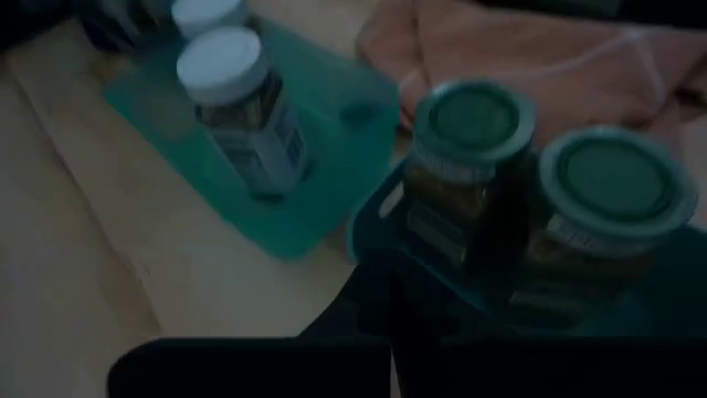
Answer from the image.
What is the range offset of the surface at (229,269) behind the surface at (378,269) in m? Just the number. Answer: 0.150
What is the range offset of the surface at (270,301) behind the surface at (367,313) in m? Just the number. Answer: 0.157
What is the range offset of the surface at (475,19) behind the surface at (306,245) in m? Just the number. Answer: 0.073
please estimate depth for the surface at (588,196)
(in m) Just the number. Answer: 0.114
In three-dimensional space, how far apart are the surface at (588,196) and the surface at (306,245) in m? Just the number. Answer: 0.162
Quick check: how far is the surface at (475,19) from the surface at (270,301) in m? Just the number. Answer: 0.278
